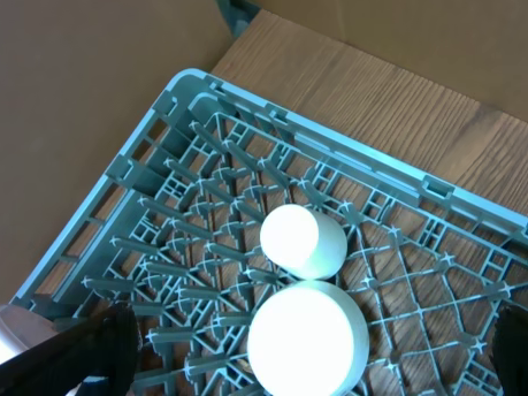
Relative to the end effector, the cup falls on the left.
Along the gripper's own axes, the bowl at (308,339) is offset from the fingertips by zero inches left, eight inches down and seven inches forward.
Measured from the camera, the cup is thirteen inches away.
